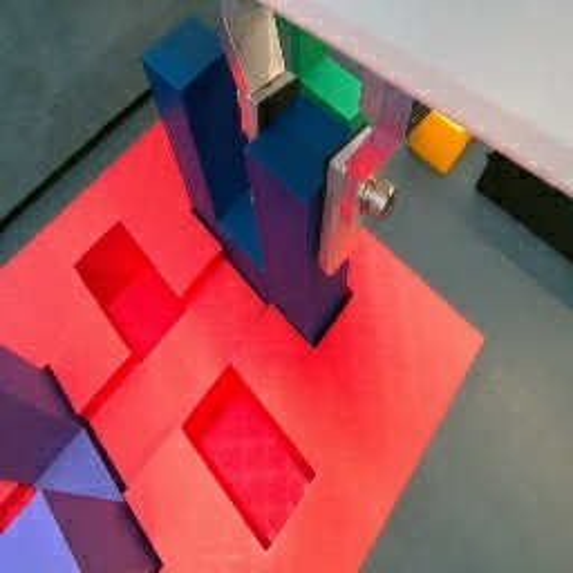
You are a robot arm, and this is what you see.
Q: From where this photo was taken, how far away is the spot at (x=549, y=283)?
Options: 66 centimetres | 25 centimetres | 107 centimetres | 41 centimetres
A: 25 centimetres
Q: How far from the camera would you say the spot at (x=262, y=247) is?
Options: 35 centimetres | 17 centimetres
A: 17 centimetres
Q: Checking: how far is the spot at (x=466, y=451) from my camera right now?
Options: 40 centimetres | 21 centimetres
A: 21 centimetres
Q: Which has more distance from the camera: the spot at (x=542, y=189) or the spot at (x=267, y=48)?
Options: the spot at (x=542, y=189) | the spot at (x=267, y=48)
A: the spot at (x=542, y=189)
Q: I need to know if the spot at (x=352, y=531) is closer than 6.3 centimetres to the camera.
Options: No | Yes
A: No
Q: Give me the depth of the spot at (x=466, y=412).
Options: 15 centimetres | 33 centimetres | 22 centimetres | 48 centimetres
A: 22 centimetres
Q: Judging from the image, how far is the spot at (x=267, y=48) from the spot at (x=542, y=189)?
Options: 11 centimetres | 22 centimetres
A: 22 centimetres
